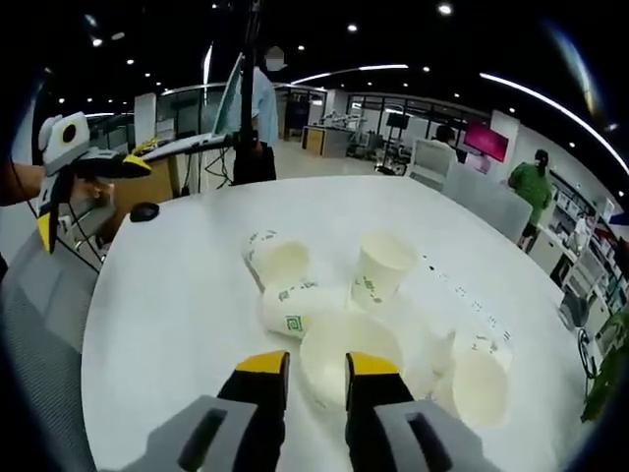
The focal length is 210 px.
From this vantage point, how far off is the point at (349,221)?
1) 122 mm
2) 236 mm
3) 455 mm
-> 3
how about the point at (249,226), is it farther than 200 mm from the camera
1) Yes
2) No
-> 1
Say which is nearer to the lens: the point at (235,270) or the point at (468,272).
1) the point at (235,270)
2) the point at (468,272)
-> 1
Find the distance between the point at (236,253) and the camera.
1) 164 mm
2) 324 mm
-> 2
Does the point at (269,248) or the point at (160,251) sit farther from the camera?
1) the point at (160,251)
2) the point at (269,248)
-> 1
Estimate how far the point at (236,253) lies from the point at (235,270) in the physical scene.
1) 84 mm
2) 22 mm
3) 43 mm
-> 3
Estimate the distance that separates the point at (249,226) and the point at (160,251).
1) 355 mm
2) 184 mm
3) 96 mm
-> 2
